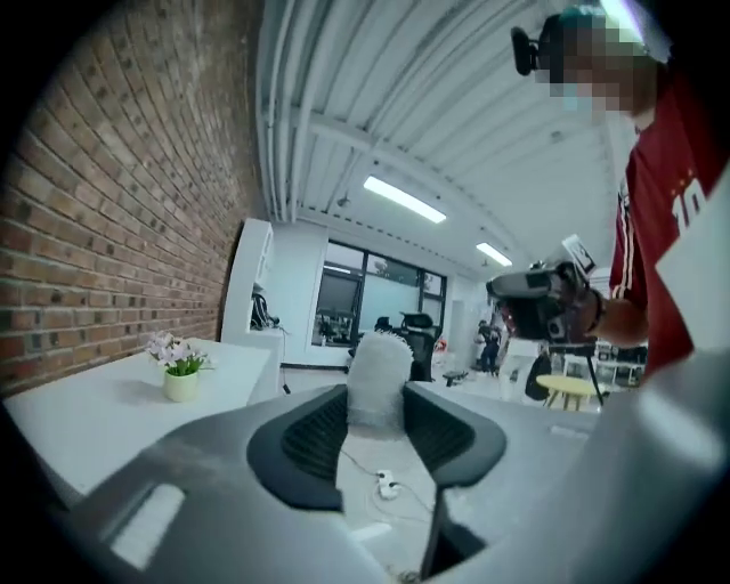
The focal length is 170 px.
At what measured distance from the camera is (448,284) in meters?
4.332

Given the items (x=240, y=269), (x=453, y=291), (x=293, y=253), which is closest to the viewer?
(x=240, y=269)

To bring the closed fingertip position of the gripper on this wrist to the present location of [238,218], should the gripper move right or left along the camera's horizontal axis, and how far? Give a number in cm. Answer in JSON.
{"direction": "left", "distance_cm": 127.5}

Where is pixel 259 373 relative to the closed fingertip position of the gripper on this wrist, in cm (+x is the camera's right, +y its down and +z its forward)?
(-52.1, 31.7, 58.1)

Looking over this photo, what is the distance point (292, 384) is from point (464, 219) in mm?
3668

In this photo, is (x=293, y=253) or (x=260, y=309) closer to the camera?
(x=260, y=309)

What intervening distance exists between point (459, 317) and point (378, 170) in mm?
3620

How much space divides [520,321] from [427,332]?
1206mm

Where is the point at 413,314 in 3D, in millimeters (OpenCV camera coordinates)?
(384, 166, 1439)

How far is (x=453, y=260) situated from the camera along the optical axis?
4.178 metres

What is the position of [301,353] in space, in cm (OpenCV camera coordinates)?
(-112.9, 98.4, 272.4)

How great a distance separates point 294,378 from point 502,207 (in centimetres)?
403.6

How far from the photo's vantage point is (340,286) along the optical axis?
131.25 inches

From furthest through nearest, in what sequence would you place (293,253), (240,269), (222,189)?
1. (293,253)
2. (240,269)
3. (222,189)

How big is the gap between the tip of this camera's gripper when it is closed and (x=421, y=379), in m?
1.452

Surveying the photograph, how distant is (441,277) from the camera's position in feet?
14.418

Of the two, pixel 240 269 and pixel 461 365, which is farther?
pixel 461 365

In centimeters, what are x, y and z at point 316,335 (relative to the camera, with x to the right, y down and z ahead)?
(-96.4, 76.2, 307.3)

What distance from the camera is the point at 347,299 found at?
3.383 meters

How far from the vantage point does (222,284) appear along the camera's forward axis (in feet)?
4.404

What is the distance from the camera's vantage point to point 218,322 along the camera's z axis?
132.9 cm

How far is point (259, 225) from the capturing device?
151.3 centimetres

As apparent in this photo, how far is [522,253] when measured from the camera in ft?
8.893

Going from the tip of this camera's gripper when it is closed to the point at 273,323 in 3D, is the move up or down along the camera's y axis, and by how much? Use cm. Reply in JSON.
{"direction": "down", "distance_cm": 31.6}

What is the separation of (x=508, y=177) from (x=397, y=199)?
137.7 cm

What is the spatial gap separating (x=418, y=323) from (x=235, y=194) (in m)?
1.950

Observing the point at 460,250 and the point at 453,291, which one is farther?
the point at 453,291
